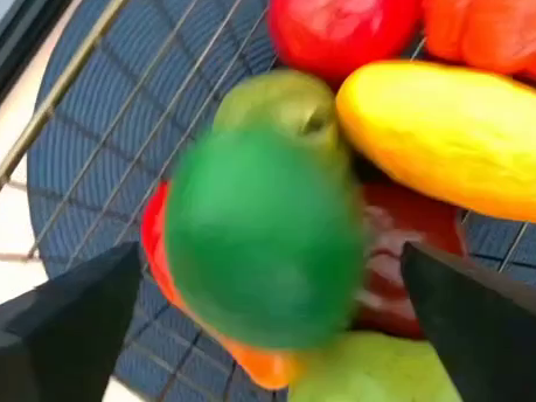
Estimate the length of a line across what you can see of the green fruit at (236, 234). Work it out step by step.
Actual span ≈ 6.6 cm
Edges: (166, 234), (361, 234)
Apparent span = 361 - 166 = 195 px
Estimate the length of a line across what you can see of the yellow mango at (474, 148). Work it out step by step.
Actual span ≈ 5.0 cm
Edges: (456, 205), (498, 76)
Apparent span = sqrt((498 - 456)^2 + (205 - 76)^2) = 136 px
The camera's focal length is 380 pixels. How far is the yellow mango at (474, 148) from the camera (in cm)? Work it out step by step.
Distance from the camera = focal length * actual span / apparent span = 380 * 5.0 / 136 = 14.0 cm
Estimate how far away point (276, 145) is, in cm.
12.6
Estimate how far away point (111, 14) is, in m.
0.129
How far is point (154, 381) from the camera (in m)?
0.230
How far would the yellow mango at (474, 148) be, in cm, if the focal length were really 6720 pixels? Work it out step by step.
Distance from the camera = focal length * actual span / apparent span = 6720 * 5.0 / 136 = 247.1 cm
